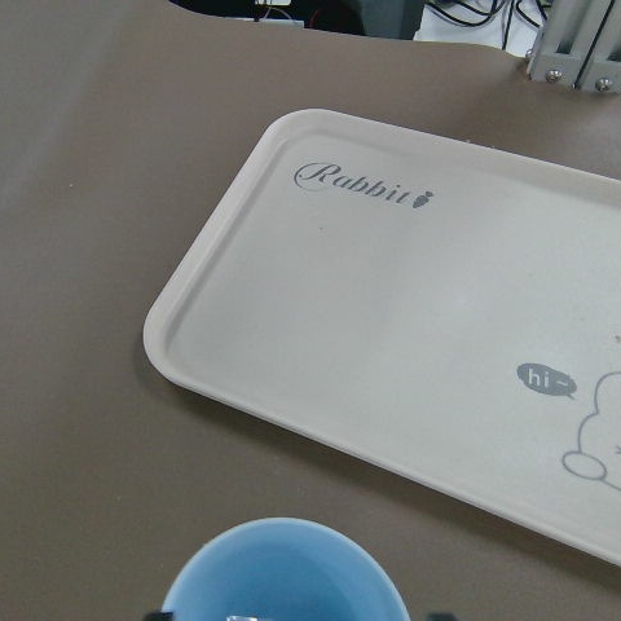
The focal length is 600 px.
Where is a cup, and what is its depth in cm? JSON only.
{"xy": [276, 568], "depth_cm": 20.4}
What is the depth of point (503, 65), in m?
0.43
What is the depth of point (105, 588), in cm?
26.5
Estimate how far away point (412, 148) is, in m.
0.40
